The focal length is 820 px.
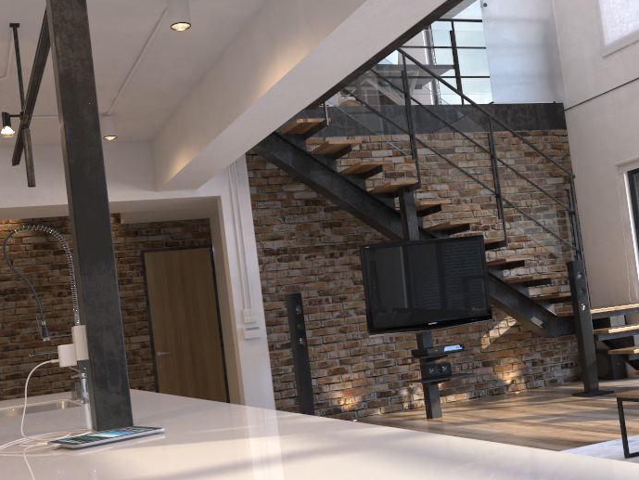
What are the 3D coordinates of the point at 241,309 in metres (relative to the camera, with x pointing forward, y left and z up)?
(7.28, 0.69, -0.62)

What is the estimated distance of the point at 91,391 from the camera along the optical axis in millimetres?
2243

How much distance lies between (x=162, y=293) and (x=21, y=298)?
57.1 inches

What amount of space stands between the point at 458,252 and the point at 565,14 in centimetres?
337

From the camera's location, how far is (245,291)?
24.0 feet

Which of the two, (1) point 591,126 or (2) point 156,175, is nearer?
(2) point 156,175

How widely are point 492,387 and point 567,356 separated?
3.24 ft

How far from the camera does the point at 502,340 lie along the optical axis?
328 inches

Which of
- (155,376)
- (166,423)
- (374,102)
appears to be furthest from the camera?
(155,376)

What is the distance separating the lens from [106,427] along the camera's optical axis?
2209 millimetres

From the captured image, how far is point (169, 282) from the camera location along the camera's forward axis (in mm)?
8824

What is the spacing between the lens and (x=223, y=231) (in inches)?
291

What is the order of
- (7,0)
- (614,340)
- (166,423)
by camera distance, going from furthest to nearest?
(614,340) → (7,0) → (166,423)

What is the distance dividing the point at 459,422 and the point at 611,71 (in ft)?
13.3

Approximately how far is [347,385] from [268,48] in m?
3.93

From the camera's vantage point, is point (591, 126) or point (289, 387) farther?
point (591, 126)

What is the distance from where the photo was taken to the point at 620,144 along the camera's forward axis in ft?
27.4

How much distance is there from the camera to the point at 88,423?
2.47m

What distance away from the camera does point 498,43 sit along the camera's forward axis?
8.74m

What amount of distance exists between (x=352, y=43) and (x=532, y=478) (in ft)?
10.5

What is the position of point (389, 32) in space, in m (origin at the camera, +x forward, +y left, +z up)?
(3.89, -0.32, 0.96)

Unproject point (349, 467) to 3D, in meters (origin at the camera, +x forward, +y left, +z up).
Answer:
(1.24, -0.05, -0.35)

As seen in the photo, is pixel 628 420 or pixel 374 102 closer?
pixel 628 420
